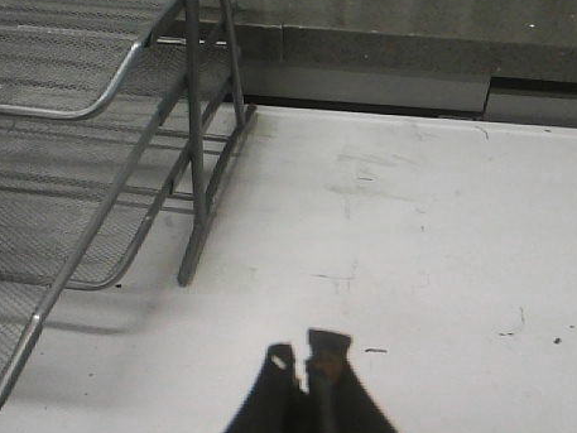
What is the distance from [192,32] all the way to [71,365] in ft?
0.80

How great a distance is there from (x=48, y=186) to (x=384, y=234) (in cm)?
30.5

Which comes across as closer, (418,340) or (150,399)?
(150,399)

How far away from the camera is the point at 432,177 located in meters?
0.60

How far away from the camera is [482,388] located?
16.06 inches

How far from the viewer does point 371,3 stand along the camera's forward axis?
0.70m

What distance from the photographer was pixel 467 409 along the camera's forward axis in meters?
0.40

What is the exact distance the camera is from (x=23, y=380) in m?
0.41

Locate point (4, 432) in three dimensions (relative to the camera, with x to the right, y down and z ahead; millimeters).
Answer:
(-171, 130, 378)

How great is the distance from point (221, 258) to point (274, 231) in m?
0.06

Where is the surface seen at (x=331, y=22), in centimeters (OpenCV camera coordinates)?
(4.5, -20.4, 65.5)

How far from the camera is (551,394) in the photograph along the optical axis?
0.41m

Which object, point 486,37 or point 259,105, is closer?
point 486,37

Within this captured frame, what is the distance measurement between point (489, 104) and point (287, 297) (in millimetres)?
353

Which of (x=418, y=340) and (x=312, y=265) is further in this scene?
(x=312, y=265)

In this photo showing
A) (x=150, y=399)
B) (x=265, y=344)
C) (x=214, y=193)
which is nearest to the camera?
(x=150, y=399)

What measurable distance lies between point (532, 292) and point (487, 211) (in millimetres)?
104

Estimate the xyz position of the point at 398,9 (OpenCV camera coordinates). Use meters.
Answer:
(0.121, -0.228, 0.686)

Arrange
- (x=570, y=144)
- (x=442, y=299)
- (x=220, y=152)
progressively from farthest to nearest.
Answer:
(x=570, y=144)
(x=220, y=152)
(x=442, y=299)

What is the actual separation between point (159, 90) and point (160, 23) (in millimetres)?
80

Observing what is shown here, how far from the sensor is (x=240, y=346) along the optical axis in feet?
1.42

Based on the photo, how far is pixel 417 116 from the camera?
2.297ft

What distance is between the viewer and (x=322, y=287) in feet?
1.58
